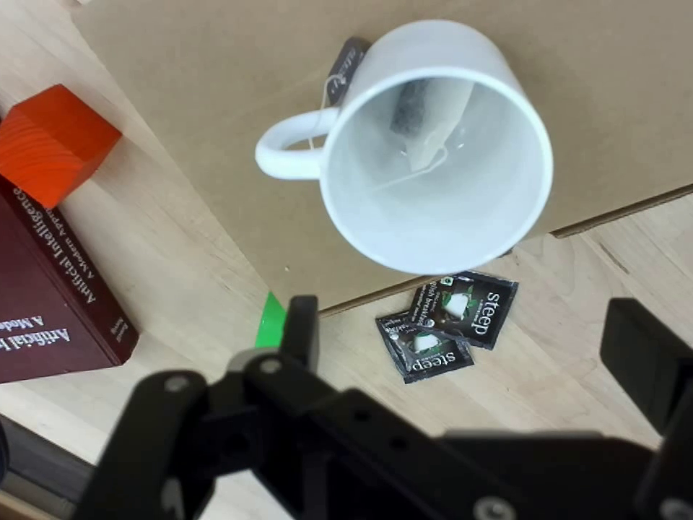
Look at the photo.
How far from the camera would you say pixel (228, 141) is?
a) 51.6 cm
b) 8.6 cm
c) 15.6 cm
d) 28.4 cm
d
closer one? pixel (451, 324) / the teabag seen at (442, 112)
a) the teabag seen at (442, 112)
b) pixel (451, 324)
a
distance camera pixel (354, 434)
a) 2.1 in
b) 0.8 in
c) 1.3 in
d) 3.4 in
d
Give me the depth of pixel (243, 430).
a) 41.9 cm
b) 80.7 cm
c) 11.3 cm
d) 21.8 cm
c
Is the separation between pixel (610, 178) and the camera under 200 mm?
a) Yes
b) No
b
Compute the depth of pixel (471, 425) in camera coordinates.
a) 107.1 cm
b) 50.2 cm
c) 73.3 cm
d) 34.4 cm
b
